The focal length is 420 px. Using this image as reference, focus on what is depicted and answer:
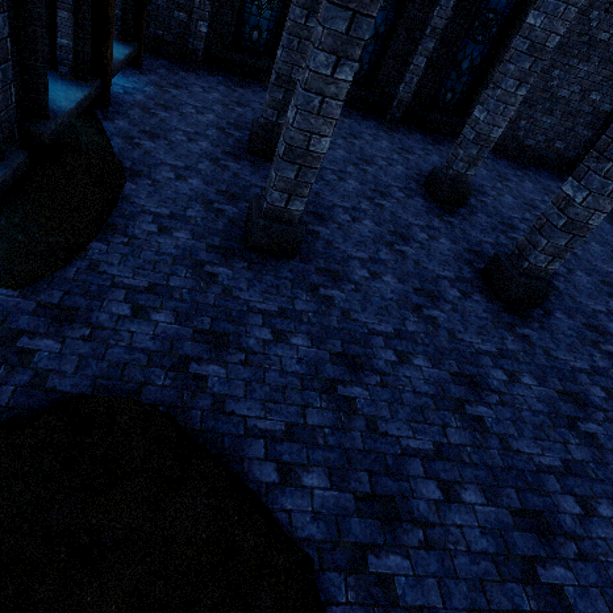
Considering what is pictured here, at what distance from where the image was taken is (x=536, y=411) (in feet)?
17.2

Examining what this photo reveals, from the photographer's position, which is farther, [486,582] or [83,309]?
[83,309]

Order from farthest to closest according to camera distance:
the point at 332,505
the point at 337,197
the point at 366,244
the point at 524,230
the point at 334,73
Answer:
the point at 524,230
the point at 337,197
the point at 366,244
the point at 334,73
the point at 332,505

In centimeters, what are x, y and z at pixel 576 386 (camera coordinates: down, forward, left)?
(98, 587, -345)

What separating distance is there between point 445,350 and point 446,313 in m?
0.78

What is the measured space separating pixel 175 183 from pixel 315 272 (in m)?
2.59

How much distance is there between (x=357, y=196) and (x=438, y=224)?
166 cm

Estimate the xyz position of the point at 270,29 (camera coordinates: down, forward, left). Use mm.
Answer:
(-7556, 10727, 995)

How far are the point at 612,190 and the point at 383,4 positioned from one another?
8.45 metres

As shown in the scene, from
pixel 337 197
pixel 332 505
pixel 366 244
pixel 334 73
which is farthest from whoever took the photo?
pixel 337 197

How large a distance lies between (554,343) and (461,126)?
8920 millimetres

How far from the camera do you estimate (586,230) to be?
19.8 ft

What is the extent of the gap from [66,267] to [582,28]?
14058mm

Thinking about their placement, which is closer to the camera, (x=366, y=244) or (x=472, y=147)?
(x=366, y=244)

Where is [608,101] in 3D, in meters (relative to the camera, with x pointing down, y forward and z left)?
(-6.16, 12.80, -8.95)

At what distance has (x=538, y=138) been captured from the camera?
43.9 ft

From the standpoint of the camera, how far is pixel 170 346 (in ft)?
13.3

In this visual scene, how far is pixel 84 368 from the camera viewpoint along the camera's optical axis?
11.7 feet

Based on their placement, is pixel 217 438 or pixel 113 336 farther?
pixel 113 336

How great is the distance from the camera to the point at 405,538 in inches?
141

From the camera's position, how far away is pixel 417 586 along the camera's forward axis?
133 inches

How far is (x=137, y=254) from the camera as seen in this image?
4793mm

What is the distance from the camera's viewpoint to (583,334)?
690 cm
